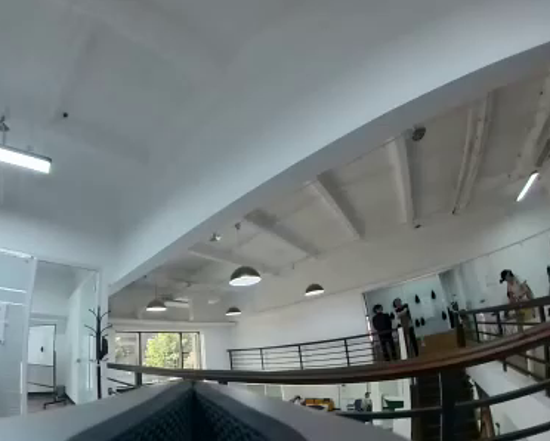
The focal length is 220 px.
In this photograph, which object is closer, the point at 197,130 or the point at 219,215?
the point at 219,215

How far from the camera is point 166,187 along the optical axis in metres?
2.516

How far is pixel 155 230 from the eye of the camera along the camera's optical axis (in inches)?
92.05

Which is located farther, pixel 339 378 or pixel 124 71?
pixel 124 71

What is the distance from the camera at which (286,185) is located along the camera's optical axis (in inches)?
67.08

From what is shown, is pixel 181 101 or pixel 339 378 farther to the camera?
pixel 181 101

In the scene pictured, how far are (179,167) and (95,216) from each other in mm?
1866

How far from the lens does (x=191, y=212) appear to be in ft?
6.644

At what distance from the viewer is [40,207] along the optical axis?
84.79 inches

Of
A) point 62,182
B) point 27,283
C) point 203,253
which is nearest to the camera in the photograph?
point 27,283

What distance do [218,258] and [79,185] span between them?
3.568 m

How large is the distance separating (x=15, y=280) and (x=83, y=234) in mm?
1244

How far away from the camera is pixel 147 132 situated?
8.530 ft

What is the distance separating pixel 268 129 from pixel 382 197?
4.250 metres

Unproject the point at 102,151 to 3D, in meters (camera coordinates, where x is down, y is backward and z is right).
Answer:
(-1.091, -2.506, -2.240)

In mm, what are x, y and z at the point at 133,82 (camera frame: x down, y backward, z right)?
(-1641, -2069, -1399)

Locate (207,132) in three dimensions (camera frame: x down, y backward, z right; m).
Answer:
(-0.966, -2.346, -0.665)

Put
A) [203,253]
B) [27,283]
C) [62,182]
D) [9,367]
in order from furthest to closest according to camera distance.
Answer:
[203,253] > [62,182] > [27,283] > [9,367]

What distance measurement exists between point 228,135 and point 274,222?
10.937 ft

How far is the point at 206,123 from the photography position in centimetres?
243.8

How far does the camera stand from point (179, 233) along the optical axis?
201.6 cm

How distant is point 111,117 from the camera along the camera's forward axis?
7.343 ft

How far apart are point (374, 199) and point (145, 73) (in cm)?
488.5
